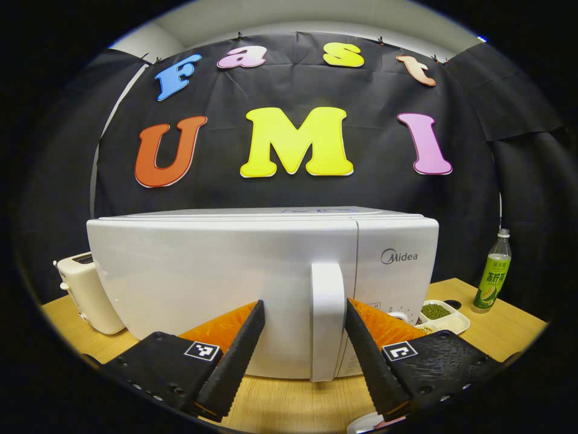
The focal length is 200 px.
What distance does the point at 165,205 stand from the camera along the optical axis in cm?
56.4

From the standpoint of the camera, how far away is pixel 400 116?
51.3 centimetres

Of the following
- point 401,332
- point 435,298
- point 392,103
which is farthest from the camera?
point 392,103

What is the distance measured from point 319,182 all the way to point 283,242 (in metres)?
0.44

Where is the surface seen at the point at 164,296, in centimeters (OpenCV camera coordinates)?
(-12.9, 9.0, 15.0)

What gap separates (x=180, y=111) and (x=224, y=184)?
43.6 centimetres

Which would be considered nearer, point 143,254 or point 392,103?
point 143,254

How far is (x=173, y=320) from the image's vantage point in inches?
5.93

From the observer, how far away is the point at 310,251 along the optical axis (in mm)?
139

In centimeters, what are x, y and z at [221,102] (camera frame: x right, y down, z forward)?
(-26.7, -48.9, 57.5)

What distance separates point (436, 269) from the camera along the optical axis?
1.645ft

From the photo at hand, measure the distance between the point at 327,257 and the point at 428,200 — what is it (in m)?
0.58

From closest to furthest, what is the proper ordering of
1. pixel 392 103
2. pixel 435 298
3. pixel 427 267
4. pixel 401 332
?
pixel 401 332 → pixel 427 267 → pixel 435 298 → pixel 392 103

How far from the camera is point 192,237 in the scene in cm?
14.7

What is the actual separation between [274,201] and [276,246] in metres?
0.43

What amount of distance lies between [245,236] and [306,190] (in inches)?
17.10

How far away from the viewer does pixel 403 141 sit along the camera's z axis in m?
0.52

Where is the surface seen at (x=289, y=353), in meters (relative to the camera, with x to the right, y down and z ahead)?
(-0.003, 0.153, 0.146)

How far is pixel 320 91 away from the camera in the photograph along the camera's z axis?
0.56 metres

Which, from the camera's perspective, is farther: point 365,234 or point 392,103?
point 392,103

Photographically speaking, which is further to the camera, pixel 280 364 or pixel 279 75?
pixel 279 75

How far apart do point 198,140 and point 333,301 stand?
0.68 meters

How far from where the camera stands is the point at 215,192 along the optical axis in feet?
1.87
